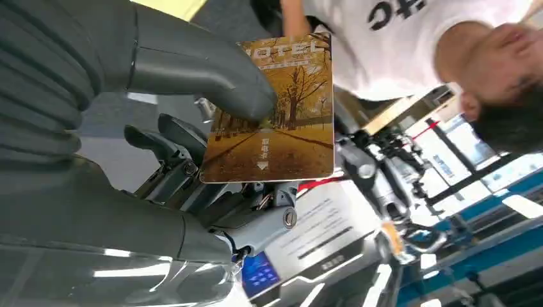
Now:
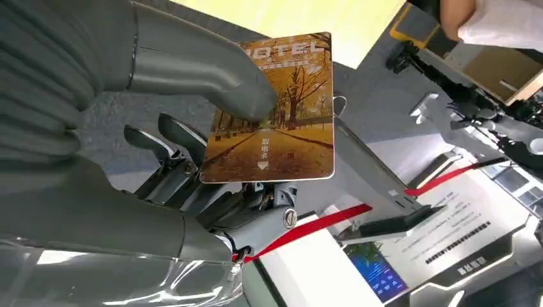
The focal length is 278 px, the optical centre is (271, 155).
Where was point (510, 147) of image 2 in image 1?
[348, 169]
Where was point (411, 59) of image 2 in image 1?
hidden
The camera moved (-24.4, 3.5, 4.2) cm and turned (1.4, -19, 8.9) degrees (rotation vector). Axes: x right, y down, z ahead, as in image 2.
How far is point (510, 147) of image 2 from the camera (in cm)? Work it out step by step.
Match in image 1: (348, 169)
Lens distortion: small
Without the rotation = (348, 169) rotated by (-1.4, 19, -8.9) degrees = (464, 157)
Shift in x = 464 − 510 = -46 px
Pixels from centre = 464 − 271 = 193 px
Depth = (focal length × move right − pixels from centre × move ahead) / shift = (278 × (-24.4) − 193 × 4.2) / (-46) = (-6783.2 − 810.6) / (-46) = -7593.8 / (-46) = 165.1 cm
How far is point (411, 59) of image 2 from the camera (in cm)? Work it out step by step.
Match in image 1: hidden, so can't triangulate
Estimated depth ≈ 208.2 cm
